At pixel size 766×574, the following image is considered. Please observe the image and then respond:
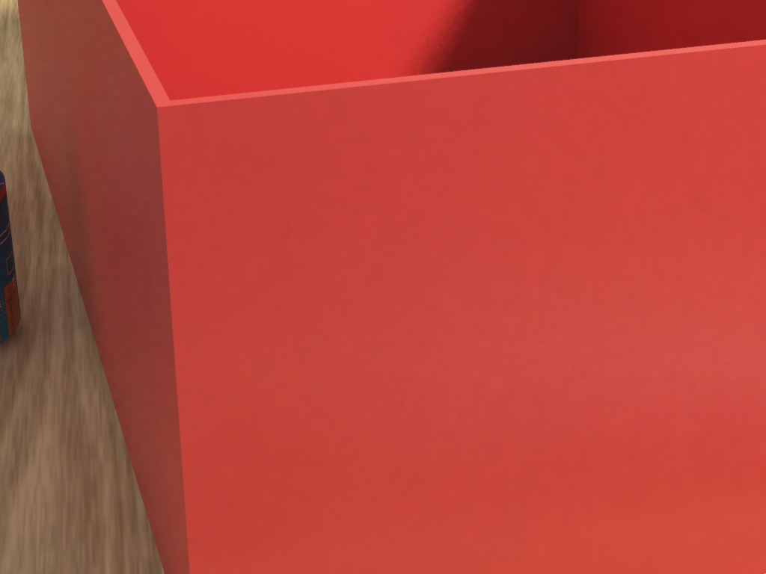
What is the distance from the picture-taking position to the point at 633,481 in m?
0.609

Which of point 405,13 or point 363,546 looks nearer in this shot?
point 363,546

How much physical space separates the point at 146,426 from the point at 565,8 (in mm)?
636

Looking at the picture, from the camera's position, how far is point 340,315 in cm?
54.3

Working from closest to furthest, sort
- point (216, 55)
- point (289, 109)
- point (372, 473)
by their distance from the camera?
point (289, 109) < point (372, 473) < point (216, 55)

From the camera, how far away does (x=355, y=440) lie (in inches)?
22.28

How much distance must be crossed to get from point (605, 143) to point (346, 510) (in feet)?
0.515

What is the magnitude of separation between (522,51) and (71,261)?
1.367ft

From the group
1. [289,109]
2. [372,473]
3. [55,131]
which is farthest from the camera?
[55,131]

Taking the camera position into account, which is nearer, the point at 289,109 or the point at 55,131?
the point at 289,109

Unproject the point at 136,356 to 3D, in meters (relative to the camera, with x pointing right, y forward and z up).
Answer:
(-0.097, 0.646, -0.028)

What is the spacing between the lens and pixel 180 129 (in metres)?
0.499

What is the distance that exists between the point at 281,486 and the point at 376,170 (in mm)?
118

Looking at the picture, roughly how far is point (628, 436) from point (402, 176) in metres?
0.142

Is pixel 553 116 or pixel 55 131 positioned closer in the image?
pixel 553 116

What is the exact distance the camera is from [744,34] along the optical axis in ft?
3.123

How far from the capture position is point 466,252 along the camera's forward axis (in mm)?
547

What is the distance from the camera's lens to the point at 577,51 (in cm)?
119.7

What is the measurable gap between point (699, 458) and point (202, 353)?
0.199 m

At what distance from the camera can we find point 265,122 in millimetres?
506

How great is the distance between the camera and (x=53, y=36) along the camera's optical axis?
32.64 inches

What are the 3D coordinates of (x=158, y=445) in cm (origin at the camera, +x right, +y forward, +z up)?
(-8.4, 61.2, -5.9)

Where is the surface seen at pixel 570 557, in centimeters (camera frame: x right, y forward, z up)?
(7.1, 61.6, -10.2)
